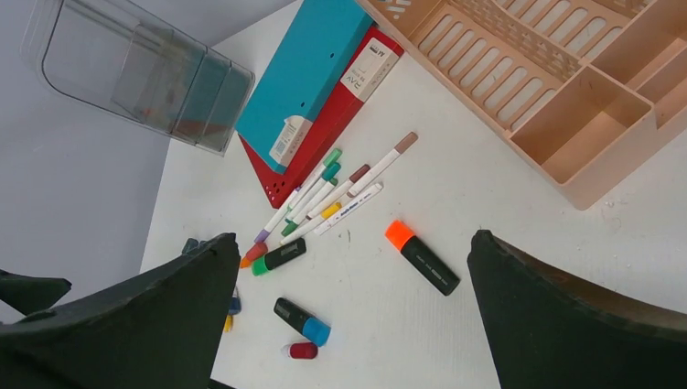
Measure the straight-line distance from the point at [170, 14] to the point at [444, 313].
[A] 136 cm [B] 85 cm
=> [B] 85 cm
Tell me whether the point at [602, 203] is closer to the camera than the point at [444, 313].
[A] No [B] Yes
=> [B] Yes
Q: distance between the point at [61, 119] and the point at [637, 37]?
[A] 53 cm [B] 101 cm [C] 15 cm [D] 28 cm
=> [B] 101 cm
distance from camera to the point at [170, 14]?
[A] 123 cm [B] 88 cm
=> [B] 88 cm
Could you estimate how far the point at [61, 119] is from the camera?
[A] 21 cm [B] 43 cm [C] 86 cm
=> [C] 86 cm
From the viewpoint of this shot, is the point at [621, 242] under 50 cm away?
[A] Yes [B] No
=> [A] Yes
